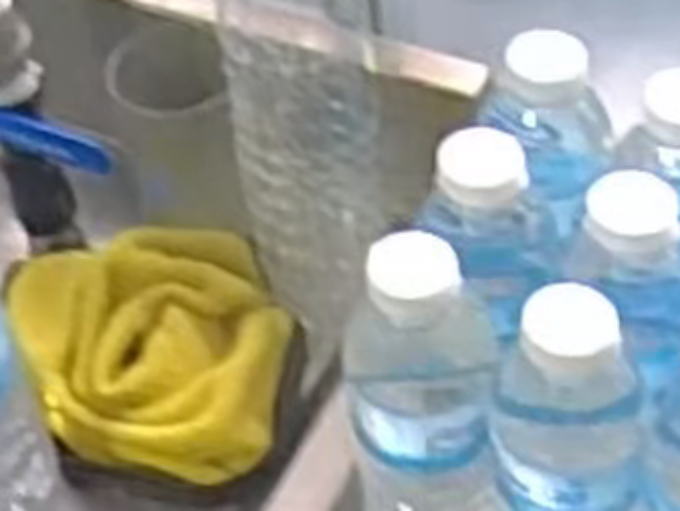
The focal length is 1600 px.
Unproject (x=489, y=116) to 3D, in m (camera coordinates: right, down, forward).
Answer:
(0.062, -0.058, 0.660)

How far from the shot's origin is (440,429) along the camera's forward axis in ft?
1.945

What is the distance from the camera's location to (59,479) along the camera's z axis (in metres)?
0.679

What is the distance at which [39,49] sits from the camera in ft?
2.453

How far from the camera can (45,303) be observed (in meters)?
0.698

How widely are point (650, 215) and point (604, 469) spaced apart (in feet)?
0.298

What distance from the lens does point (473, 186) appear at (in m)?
0.597

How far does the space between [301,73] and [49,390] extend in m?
0.176

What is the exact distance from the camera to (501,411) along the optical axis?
1.925ft

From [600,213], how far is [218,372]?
18.7 centimetres

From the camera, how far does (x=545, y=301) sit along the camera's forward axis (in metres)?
0.548

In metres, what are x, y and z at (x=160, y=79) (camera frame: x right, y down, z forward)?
(-0.081, -0.079, 0.717)

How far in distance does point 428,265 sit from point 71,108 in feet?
0.871

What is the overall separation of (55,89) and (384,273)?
0.263 m

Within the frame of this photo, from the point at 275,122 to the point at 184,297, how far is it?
10.7 centimetres

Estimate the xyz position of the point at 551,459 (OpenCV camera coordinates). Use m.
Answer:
(0.075, 0.071, 0.574)

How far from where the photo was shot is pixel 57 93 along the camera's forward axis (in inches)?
30.07

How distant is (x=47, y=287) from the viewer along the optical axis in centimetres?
70.6
